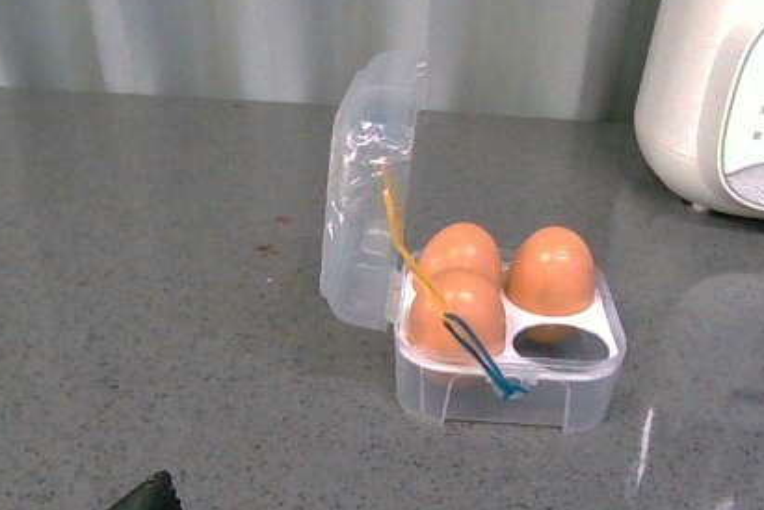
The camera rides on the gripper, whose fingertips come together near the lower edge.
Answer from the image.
Q: my fingertips and the box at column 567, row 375, less than 110 mm apart? (yes/no)
A: no
